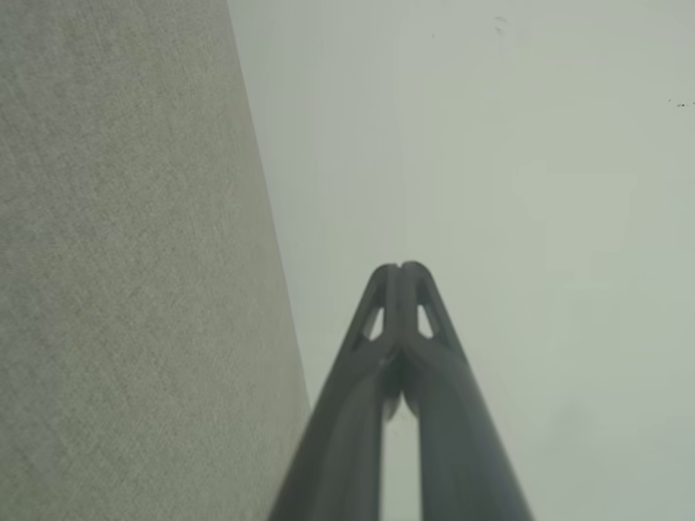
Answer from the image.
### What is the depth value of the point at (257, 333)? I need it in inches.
15.9

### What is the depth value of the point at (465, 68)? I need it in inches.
22.5

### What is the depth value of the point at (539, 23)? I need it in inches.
21.0

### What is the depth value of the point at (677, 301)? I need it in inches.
29.4

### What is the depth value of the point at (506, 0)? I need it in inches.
20.6

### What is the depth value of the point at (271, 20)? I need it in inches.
22.3

